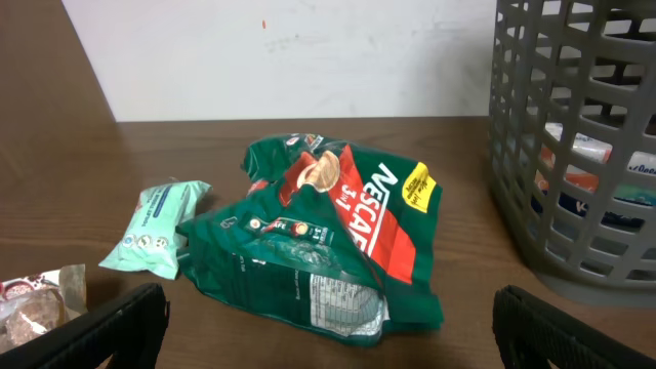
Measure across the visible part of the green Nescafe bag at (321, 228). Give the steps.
Real size ≈ 18.1 cm
Edge pixels: (295, 325), (346, 141)
Apparent size = √((346 − 295)² + (325 − 141)²) = 191 px
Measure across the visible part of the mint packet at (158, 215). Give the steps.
Real size ≈ 9.8 cm
Edge pixels: (137, 270), (171, 184)
Apparent size = √((171 − 137)² + (270 − 184)²) = 92 px
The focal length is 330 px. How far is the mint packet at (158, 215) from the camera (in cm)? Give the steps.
Distance = focal length × real size ÷ apparent size = 330 × 9.8 ÷ 92 = 35.2 cm
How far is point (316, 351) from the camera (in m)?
0.254
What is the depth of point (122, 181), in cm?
48.7
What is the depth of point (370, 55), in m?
0.555
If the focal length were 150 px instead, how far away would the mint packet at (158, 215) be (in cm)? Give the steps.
Distance = focal length × real size ÷ apparent size = 150 × 9.8 ÷ 92 = 16.0 cm
